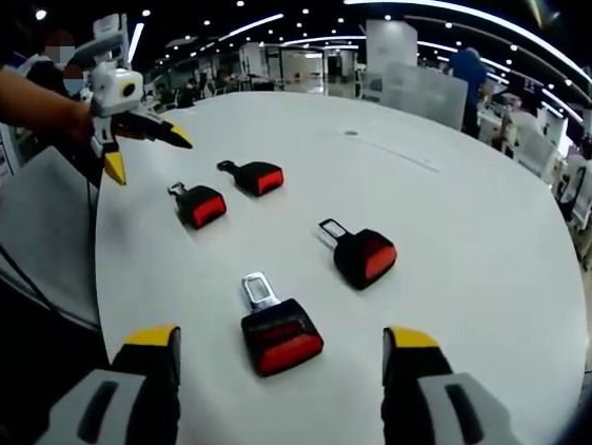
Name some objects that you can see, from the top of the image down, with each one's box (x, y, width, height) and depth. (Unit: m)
1. white chair: [380, 62, 88, 68], 0.711 m
2. black red seatbelt buckle: [217, 160, 67, 36], 0.294 m
3. black red seatbelt buckle: [167, 182, 59, 47], 0.257 m
4. black red seatbelt buckle: [319, 219, 78, 71], 0.178 m
5. black red seatbelt buckle: [241, 273, 83, 103], 0.138 m

